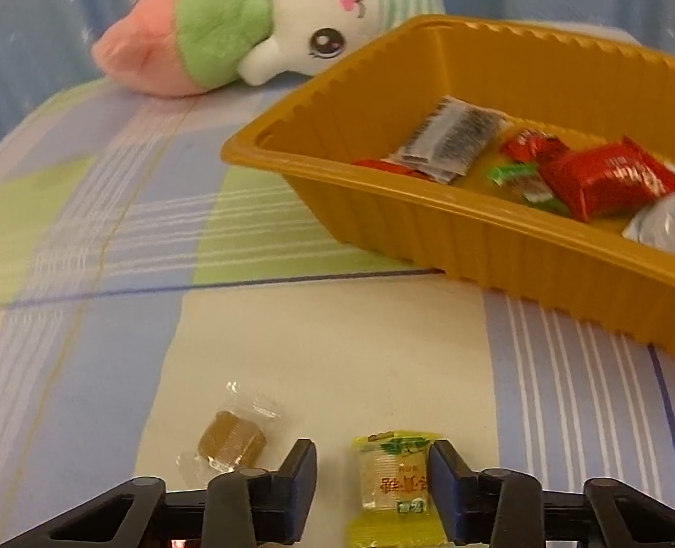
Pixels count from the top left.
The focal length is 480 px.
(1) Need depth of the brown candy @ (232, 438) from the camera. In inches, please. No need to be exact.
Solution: Its depth is about 7 in.
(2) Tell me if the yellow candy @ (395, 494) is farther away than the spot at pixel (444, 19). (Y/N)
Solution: N
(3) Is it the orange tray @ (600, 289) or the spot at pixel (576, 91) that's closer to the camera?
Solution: Should be the orange tray @ (600, 289).
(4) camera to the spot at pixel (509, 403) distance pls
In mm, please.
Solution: 173 mm, roughly.
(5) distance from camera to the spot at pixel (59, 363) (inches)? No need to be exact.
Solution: Its depth is about 9 in.
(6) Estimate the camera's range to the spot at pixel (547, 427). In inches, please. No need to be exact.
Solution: Close to 6 in.
